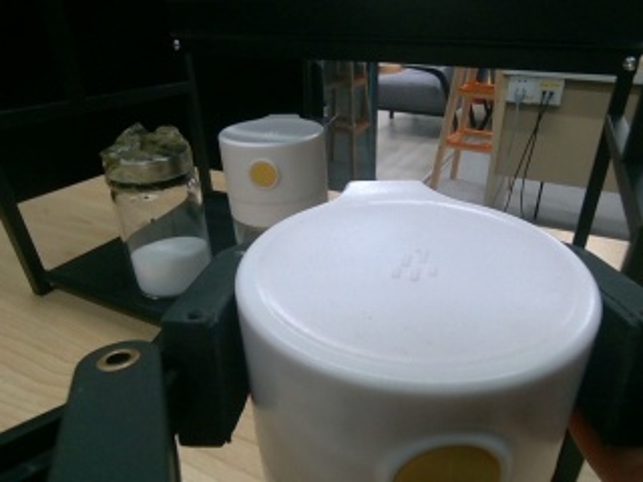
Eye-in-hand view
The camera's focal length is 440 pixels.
Operator: Quick one: depth of pixel 65,137?
A. 3.5ft
B. 9.0ft
C. 14.3ft
D. 5.6ft
Robot: A
Operator: Quick one: depth of pixel 445,123?
A. 12.4ft
B. 40.9ft
C. 22.6ft
D. 6.9ft
Robot: D
Operator: Quick one: depth of pixel 585,165?
A. 9.9ft
B. 4.5ft
C. 21.6ft
D. 2.1ft
Robot: B
Operator: Quick one: depth of pixel 71,233?
A. 1.5ft
B. 0.3ft
C. 0.2ft
D. 0.7ft
Robot: A
